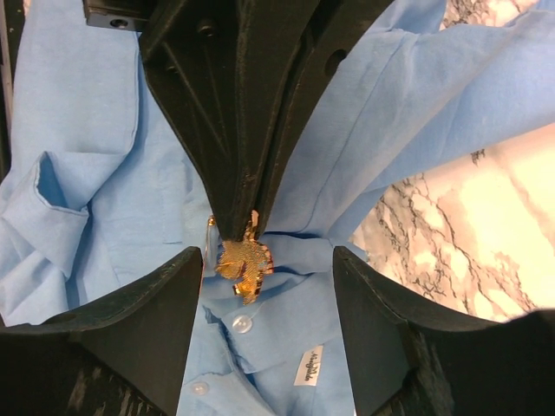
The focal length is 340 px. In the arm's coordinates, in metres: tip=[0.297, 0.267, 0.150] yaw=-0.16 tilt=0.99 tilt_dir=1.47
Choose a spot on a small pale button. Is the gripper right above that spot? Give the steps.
Small pale button: pixel (241, 325)
Spot straight below the gripper: (265, 254)
Gap right in the image: about -0.022 m
Gap up in the image: about -0.041 m
Image right, in the arm's axes = (cos(yaw), sin(yaw)) = (cos(-0.16), sin(-0.16)) = (0.987, -0.159)
Image up, in the arm's axes = (-sin(yaw), cos(yaw)) = (0.159, 0.987)
Move = gap right * image right + gap up * image up = -0.022 * (0.987, -0.159) + (-0.041) * (0.159, 0.987) = (-0.028, -0.037) m
Goal = tip + move = (0.297, 0.267) + (-0.028, -0.037) = (0.269, 0.230) m
Distance to move = sqrt((-0.028)^2 + (-0.037)^2) = 0.046 m
Lined up (within 0.02 m)? 0.046 >= 0.02, so no
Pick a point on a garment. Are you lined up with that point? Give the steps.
Garment: pixel (102, 198)
Spot straight below the gripper: (265, 254)
Gap right in the image: about -0.155 m
Gap up in the image: about 0.046 m
Image right, in the arm's axes = (cos(yaw), sin(yaw)) = (cos(-0.16), sin(-0.16)) = (0.987, -0.159)
Image up, in the arm's axes = (-sin(yaw), cos(yaw)) = (0.159, 0.987)
Move = gap right * image right + gap up * image up = -0.155 * (0.987, -0.159) + 0.046 * (0.159, 0.987) = (-0.146, 0.070) m
Goal = tip + move = (0.297, 0.267) + (-0.146, 0.070) = (0.151, 0.337) m
Distance to move = sqrt((-0.146)^2 + 0.070^2) = 0.162 m
Lined up (within 0.02 m)? 0.162 >= 0.02, so no
